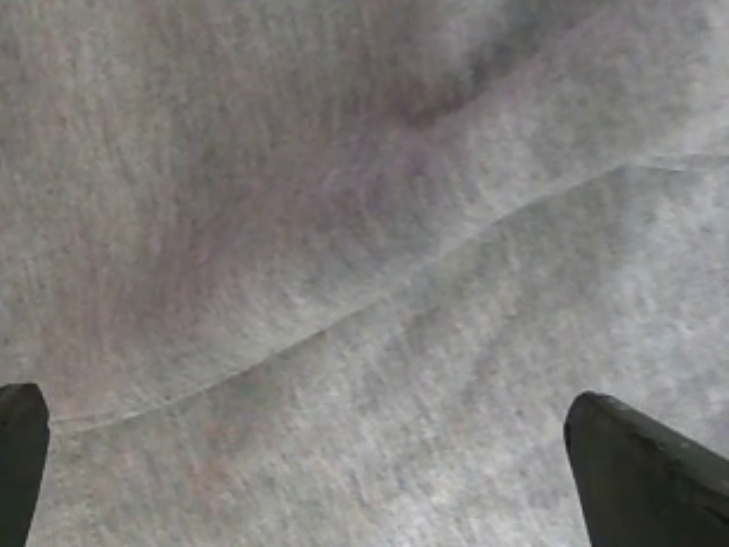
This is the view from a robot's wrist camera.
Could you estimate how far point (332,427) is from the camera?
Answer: 205 millimeters
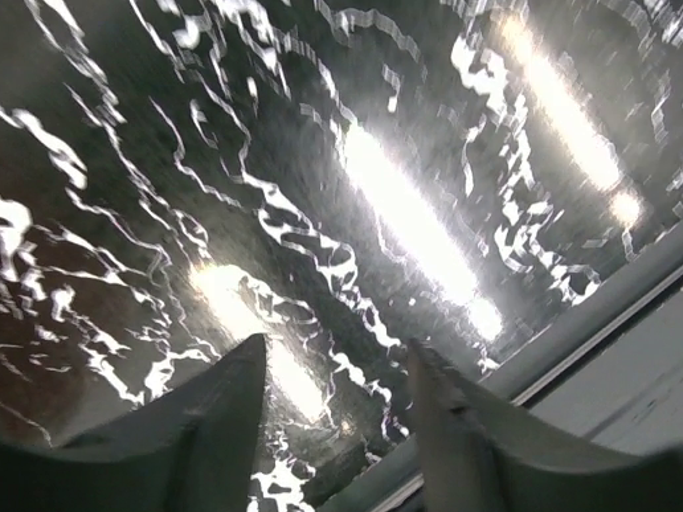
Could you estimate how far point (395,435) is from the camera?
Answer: 371 millimeters
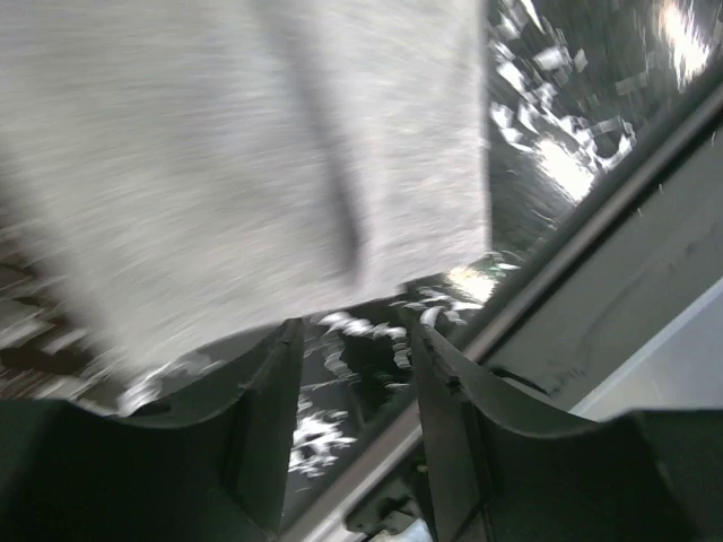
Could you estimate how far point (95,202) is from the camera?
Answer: 192 millimeters
